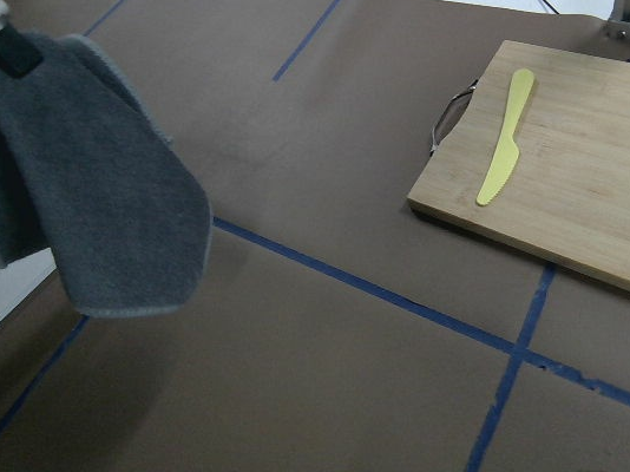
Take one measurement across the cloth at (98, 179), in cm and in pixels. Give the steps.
True size: about 18.7 cm
Opposite edges: (33, 69), (174, 309)
Size in the image = sqrt((174 - 33)^2 + (309 - 69)^2) = 278 px
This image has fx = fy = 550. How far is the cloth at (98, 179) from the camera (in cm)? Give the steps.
Depth = focal length * true size / size in the image = 550 * 18.7 / 278 = 37.0 cm
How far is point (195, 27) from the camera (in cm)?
83.2
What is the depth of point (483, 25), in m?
0.674
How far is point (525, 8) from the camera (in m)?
0.829
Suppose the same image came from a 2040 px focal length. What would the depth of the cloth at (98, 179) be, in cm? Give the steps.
Depth = focal length * true size / size in the image = 2040 * 18.7 / 278 = 137.2 cm
